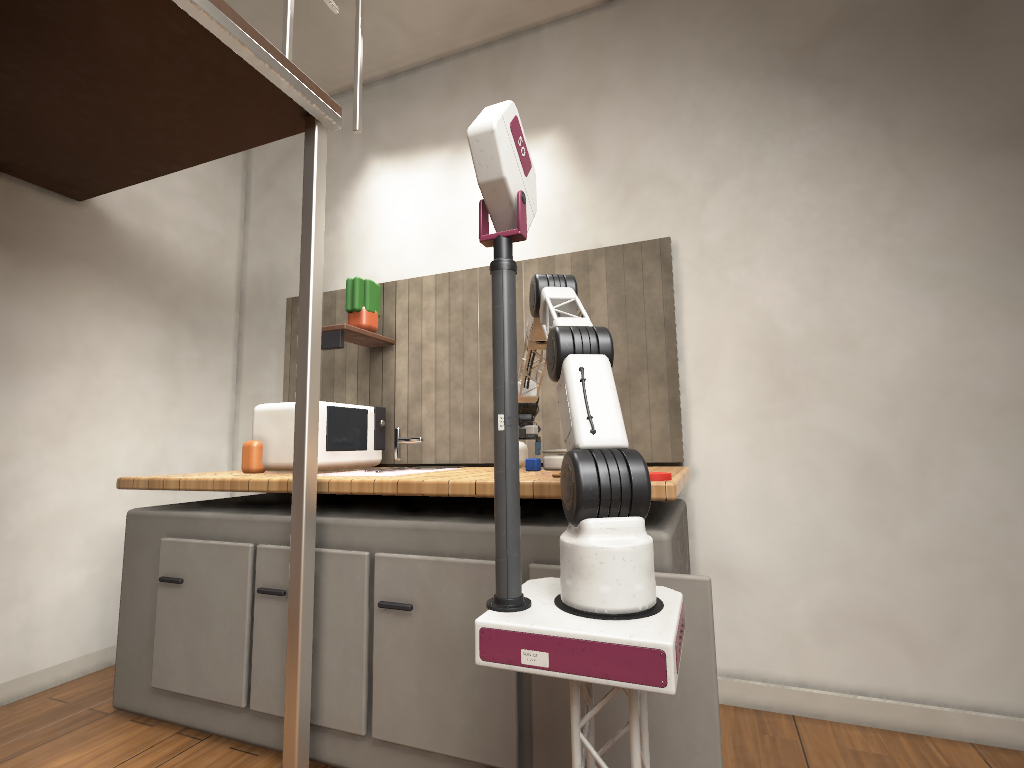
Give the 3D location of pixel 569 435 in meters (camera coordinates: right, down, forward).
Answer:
(0.123, 0.110, 1.081)

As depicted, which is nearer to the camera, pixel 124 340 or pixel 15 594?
pixel 15 594

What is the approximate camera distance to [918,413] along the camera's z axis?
6.095 ft

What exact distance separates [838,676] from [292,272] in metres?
3.322

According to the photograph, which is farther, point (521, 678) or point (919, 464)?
point (919, 464)

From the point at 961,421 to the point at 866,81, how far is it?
138.9cm

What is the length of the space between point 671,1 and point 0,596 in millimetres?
3913

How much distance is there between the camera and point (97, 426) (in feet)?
7.952

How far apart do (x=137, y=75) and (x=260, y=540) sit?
1581mm

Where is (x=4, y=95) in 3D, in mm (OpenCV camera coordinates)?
(-1694, -963, 1683)

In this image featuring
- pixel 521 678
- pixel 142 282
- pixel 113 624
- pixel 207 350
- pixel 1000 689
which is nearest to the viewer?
pixel 521 678

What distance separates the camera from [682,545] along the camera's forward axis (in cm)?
168.4

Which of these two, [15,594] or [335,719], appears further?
[15,594]

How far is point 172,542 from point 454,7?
107.95 inches

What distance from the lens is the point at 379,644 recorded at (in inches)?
61.23

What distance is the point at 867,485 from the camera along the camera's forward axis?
1891mm

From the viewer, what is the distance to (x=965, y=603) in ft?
5.744

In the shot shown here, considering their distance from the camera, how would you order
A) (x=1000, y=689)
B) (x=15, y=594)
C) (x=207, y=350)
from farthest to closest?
1. (x=207, y=350)
2. (x=15, y=594)
3. (x=1000, y=689)

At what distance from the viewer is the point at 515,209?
108.8cm

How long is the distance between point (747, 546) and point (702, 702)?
0.941m

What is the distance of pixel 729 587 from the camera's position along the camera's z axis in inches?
79.64

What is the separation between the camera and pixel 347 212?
2.966 metres

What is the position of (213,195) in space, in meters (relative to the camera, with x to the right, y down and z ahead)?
(-1.826, -1.153, 3.084)
